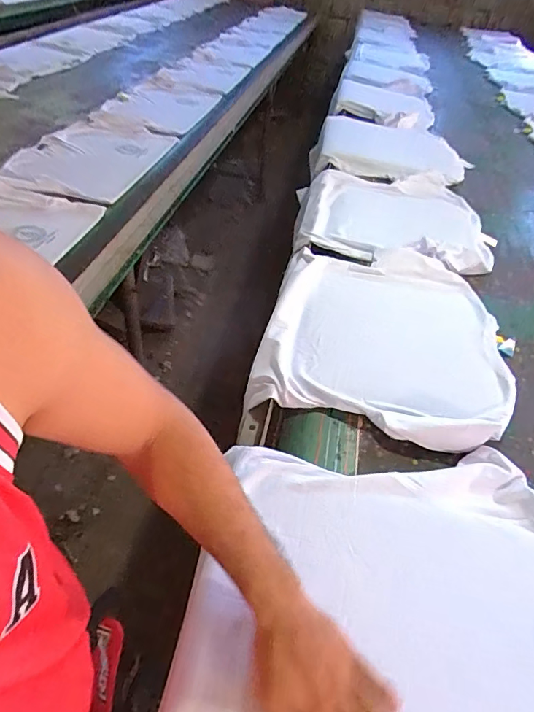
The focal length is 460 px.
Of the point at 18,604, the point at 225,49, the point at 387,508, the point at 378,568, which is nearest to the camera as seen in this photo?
the point at 18,604

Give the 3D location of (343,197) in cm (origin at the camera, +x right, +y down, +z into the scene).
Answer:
(23.4, -48.3, 138.6)

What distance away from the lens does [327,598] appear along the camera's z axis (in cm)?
53.8

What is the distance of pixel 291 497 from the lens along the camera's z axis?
613 mm

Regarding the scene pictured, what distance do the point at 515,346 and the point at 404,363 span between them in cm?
25.2

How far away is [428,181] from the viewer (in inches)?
56.00

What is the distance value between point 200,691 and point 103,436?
281mm

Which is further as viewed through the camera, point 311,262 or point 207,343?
point 207,343

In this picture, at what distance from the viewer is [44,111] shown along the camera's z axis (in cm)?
148.2

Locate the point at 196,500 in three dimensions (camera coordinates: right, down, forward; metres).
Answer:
(-0.070, 0.144, 0.455)

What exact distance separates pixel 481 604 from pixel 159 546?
3.765 ft

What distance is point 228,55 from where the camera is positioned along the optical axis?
2.16m

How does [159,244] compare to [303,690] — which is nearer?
[303,690]

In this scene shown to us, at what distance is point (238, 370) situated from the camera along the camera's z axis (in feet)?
6.87

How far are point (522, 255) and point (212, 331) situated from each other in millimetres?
1379

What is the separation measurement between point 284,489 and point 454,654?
0.26 metres

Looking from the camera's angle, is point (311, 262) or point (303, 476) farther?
point (311, 262)

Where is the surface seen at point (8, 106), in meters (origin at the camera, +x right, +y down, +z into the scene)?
(-0.867, -0.836, 1.528)

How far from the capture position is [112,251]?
3.610ft

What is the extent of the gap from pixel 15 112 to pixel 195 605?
1.66 m

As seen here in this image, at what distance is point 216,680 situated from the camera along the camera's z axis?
45.6 centimetres

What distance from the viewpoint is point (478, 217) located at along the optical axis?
128.1 centimetres

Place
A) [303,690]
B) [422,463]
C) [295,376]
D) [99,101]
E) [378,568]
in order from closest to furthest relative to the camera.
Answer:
[303,690] → [378,568] → [422,463] → [295,376] → [99,101]
